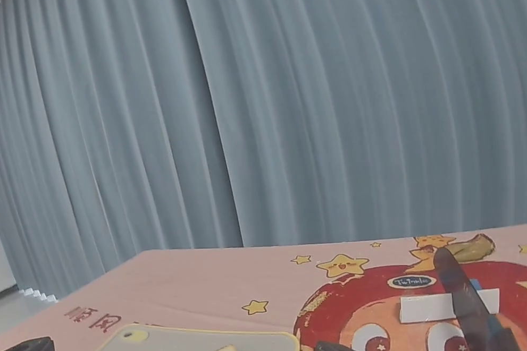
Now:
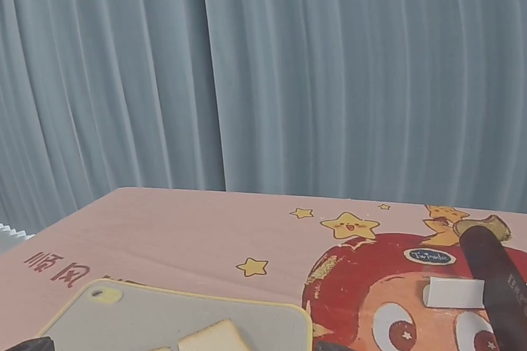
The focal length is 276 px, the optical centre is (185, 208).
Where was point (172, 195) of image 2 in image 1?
[190, 254]
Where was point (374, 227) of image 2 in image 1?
[364, 263]
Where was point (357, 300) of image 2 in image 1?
[340, 324]
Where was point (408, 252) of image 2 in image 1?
[391, 280]
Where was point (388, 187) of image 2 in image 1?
[396, 225]
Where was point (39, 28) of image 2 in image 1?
[64, 108]
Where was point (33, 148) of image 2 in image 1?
[63, 217]
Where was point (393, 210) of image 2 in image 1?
[383, 246]
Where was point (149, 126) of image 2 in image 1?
[169, 192]
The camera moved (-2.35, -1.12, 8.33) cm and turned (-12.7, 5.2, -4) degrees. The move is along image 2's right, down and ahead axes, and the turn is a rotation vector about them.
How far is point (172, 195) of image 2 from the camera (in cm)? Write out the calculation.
In image 1: (190, 254)
Lens distortion: small
With the camera's turn undone = (190, 254) rotated by (12.7, -5.2, 4) degrees = (164, 192)
Disparity in x = 164 - 172 = -8 px, too small to triangulate
Estimated depth ≈ 58.3 cm
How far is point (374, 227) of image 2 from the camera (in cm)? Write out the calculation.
In image 1: (364, 263)
Lens distortion: too large to triangulate
Estimated depth ≈ 34.2 cm
